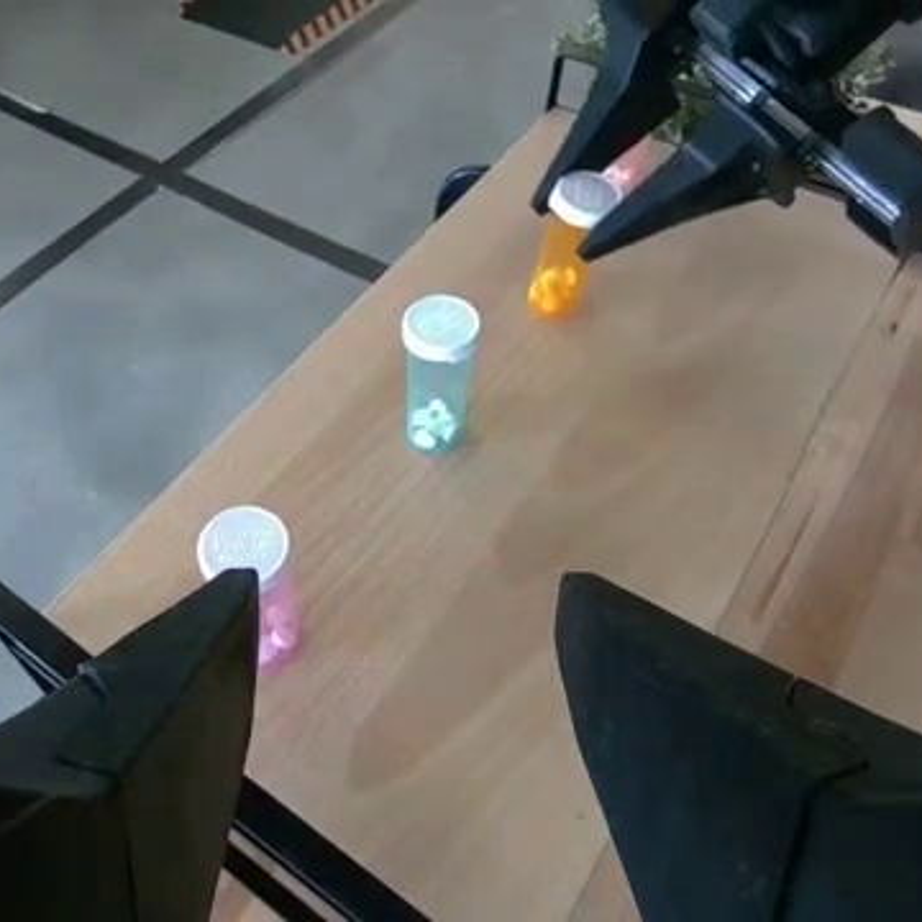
> Horizontal and vertical move so the jaws point at the small orange white-capped medicine bottle at (585, 195) in mm? No need to be exact. Use signs: + is left and down.
-84, -45
> how far left-right is the white cap at (441, 318) relative to the hand
Use mm. No need to be exact. Use signs: + is left.
-22
> Along the approach axis only, how far from the fingertips to the small orange white-capped medicine bottle at (585, 195) in mm? No need to be exact.
252
> From the wrist camera, does the pink bottle at (244, 539) show up left or right of the gripper?
left
> How far does the hand have to reach forward to get level with the pink bottle at (244, 539) in mm? No need to be exact.
119
> Tell me how much farther the gripper must advance to line up with the white cap at (441, 318). Use mm. No need to be exact.
193
